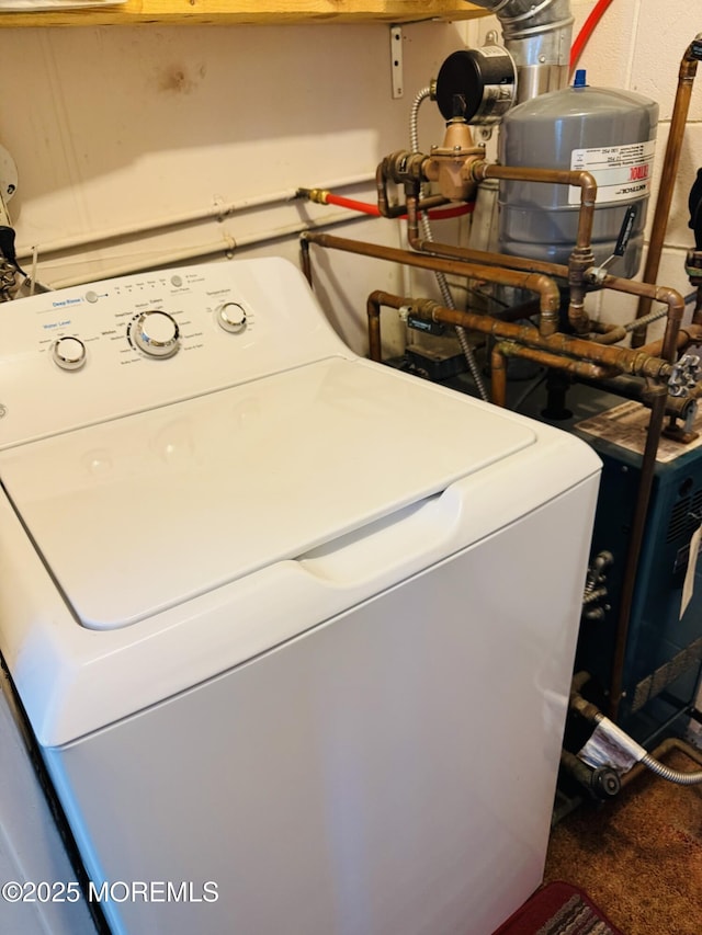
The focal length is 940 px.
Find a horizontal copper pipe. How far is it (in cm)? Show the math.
Pixel: (527, 338)
Endpoints: (369, 300), (669, 371)
Apparent size = √((669 - 369)² + (371 - 300)²) = 308 px
Actual size ≈ 50.3 cm
Distance from the camera = focal length · actual size / apparent size = 940 · 50.3 / 308 = 153.5 cm
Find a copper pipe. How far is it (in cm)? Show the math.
Pixel: (635, 543)
Endpoints: (612, 717), (661, 385)
Apparent size = √((661 - 612)² + (717 - 385)²) = 336 px
Actual size ≈ 56.8 cm
Distance from the camera = focal length · actual size / apparent size = 940 · 56.8 / 336 = 158.9 cm
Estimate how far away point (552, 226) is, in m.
1.627
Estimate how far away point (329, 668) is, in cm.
118.3
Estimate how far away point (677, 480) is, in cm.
160.9
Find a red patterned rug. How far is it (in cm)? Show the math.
Pixel: (558, 914)
Endpoints: (500, 925), (603, 914)
Apparent size = √((603 - 500)² + (925 - 914)²) = 104 px
Actual size ≈ 19.6 cm
Distance from the camera = focal length · actual size / apparent size = 940 · 19.6 / 104 = 177.2 cm
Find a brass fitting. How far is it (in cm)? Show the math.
Pixel: (454, 162)
Endpoints: (452, 201), (457, 117)
Apparent size = √((457 - 452)² + (201 - 117)²) = 84 px
Actual size ≈ 14.1 cm
Distance from the camera = focal length · actual size / apparent size = 940 · 14.1 / 84 = 157.8 cm
